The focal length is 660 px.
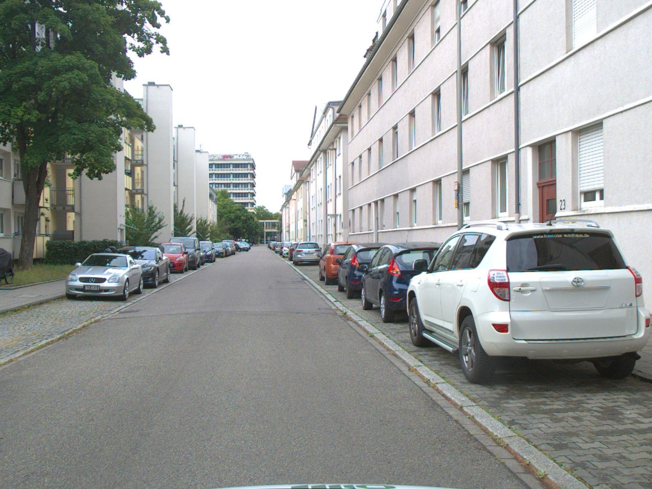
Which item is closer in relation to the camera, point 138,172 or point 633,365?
point 633,365

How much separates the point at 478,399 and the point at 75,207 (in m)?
37.9

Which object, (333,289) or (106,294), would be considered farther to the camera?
(333,289)

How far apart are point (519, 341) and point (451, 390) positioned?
0.87m

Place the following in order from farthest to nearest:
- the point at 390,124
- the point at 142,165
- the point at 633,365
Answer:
the point at 142,165 → the point at 390,124 → the point at 633,365

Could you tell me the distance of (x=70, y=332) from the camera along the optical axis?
12.1 m

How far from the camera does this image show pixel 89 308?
16.4 m

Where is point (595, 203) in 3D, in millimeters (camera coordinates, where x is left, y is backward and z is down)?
(-5123, -12668, -752)

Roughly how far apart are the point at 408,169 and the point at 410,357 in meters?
19.7

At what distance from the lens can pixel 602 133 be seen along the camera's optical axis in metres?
12.3

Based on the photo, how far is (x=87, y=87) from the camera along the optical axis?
25.0 meters

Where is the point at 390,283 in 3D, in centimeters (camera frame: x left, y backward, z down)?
(-121, -1239, 69)

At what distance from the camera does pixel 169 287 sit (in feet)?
79.6

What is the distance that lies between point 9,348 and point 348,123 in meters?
37.4

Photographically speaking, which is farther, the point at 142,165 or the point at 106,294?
the point at 142,165

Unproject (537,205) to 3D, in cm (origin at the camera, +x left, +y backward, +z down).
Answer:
(-483, -1514, -84)

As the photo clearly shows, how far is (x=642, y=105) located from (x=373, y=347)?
5735 millimetres

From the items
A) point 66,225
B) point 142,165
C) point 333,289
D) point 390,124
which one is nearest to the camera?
point 333,289

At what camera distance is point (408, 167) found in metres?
27.9

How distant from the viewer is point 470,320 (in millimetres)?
7277

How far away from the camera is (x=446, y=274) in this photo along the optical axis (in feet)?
27.5

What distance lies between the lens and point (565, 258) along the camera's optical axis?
23.6 ft

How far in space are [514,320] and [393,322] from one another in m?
5.93
